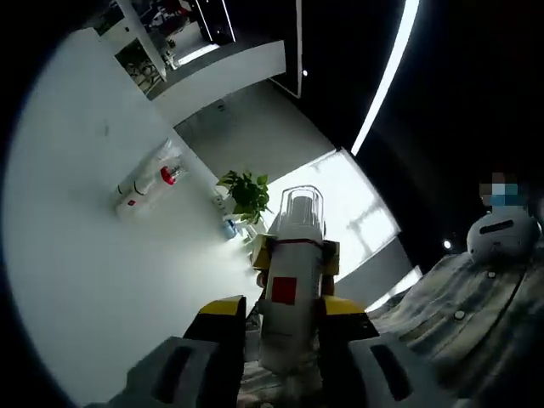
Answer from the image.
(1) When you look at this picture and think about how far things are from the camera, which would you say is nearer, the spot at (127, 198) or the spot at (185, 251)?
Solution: the spot at (127, 198)
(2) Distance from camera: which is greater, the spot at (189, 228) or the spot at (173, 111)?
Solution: the spot at (173, 111)
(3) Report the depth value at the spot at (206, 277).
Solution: 19.1 inches
